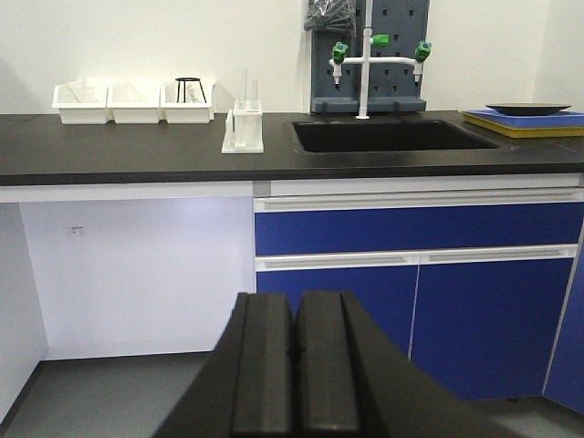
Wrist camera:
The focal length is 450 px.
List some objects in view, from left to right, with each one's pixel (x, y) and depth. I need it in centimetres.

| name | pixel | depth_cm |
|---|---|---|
| white plastic bin | [79, 101] | 144.2 |
| white plastic bin | [136, 100] | 158.8 |
| white plastic bin | [190, 106] | 139.8 |
| blue cabinet | [383, 229] | 103.5 |
| blue cabinet | [387, 293] | 109.0 |
| gray pegboard drying rack | [392, 88] | 163.2 |
| black sink | [420, 135] | 149.5 |
| blue cabinet | [483, 330] | 115.3 |
| black shallow dish | [505, 109] | 130.1 |
| blue tray | [561, 119] | 123.7 |
| yellow tray | [568, 130] | 125.3 |

